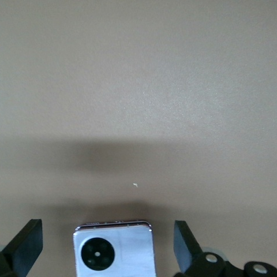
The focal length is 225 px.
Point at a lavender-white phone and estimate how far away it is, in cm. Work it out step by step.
Pixel: (114, 251)
Edge pixels: (74, 251), (153, 248)
Apparent span = √((153 - 74)² + (251 - 248)²) = 79 px
True span ≈ 7.2 cm
Distance = focal length × true span / apparent span = 225 × 7.2 / 79 = 20.5 cm
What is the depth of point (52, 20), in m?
0.210
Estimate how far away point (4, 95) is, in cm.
21.6
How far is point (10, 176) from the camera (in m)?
0.221
